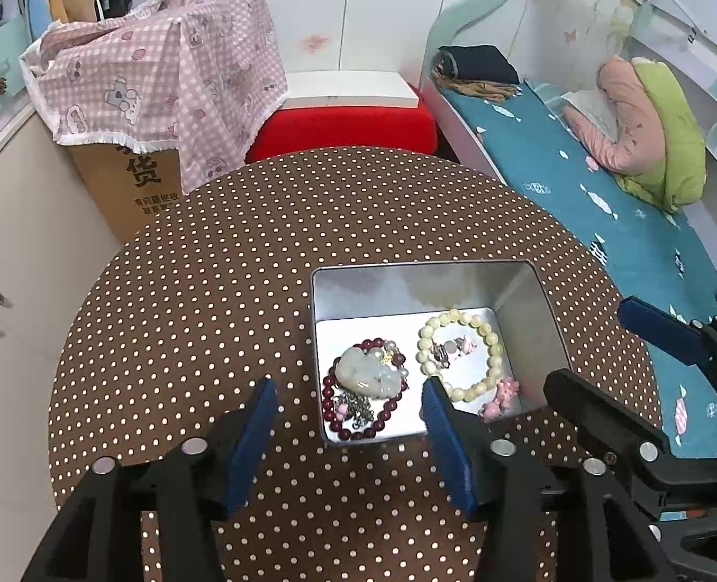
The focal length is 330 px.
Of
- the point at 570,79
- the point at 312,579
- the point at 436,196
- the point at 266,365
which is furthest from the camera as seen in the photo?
the point at 570,79

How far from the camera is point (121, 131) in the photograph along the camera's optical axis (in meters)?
0.56

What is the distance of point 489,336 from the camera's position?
23.2 cm

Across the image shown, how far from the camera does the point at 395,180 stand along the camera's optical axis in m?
0.33

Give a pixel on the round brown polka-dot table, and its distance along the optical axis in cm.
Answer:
(223, 276), 25.0 cm

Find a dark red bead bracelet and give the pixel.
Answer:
[330,403]

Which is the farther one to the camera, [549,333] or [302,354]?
[302,354]

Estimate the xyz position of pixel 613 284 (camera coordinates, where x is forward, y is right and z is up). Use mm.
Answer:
(285, 285, 10)

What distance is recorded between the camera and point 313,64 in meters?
1.18

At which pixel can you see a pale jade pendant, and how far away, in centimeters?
(368, 373), 20.8 centimeters

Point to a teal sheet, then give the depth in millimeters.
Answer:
[614, 201], 877 millimeters

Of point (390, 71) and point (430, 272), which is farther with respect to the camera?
point (390, 71)

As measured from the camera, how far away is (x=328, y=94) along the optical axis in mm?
1060

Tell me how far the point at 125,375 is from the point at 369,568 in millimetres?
220

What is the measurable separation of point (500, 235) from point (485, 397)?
0.17m

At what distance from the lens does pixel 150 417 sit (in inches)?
7.26

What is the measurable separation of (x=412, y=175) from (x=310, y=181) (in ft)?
0.36

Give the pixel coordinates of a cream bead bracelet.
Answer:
[496, 354]

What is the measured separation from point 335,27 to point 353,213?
1282 mm

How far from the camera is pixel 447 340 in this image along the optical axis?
23.1cm

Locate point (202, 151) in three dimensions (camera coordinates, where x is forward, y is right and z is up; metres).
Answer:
(0.647, -0.358, 0.326)

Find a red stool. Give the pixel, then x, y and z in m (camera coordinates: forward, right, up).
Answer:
[344,127], at (1.122, -0.051, 0.617)

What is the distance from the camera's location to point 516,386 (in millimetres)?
215
